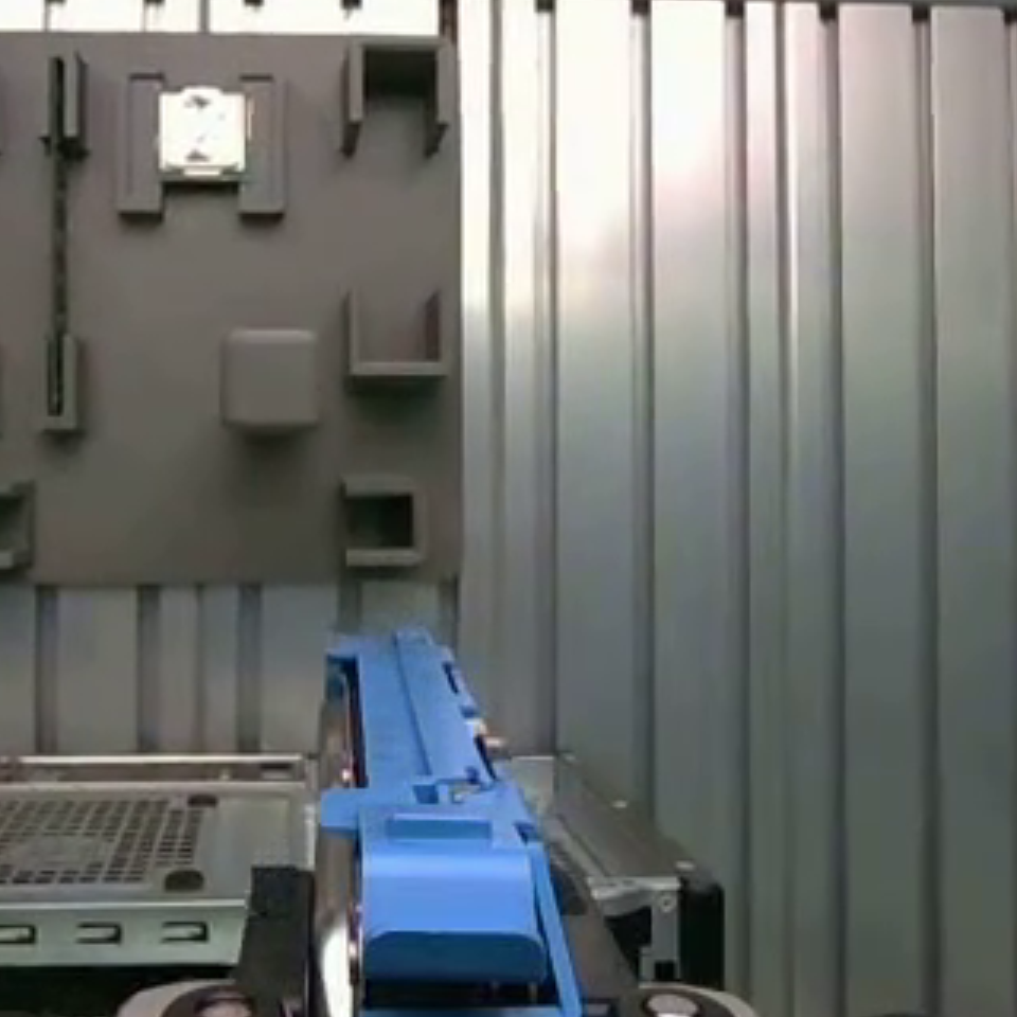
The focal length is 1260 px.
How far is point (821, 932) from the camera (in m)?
0.509
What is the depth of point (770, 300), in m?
0.515
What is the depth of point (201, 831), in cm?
38.9
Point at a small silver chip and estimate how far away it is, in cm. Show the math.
Pixel: (201, 119)
Edges: (203, 87), (203, 179)
Apparent size = 179 - 87 = 92 px
Real size ≈ 3.6 cm
Depth = focal length × real size / apparent size = 1260 × 3.6 / 92 = 49.3 cm
